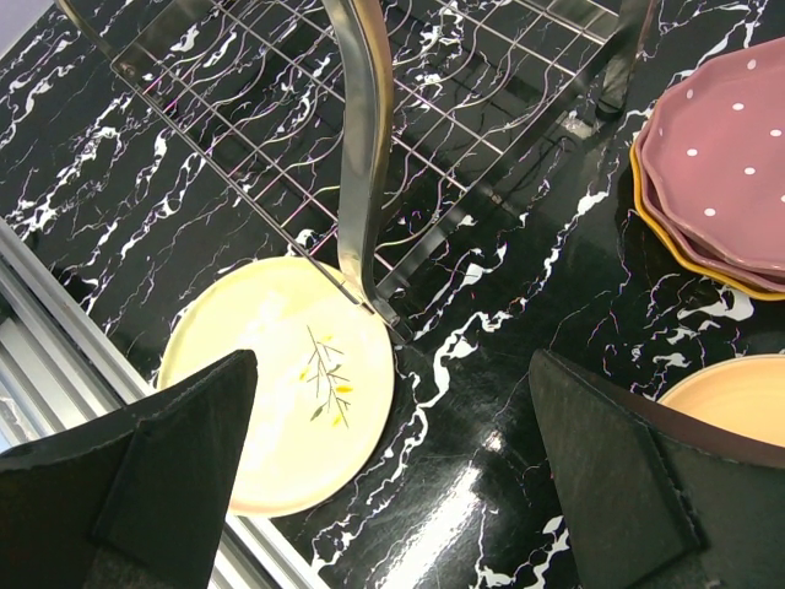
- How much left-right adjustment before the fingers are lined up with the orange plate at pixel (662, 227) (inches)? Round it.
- 8 inches to the right
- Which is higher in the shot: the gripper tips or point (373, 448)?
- the gripper tips
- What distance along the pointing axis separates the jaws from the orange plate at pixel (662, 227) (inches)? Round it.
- ~7 inches
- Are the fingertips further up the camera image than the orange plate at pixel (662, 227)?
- no
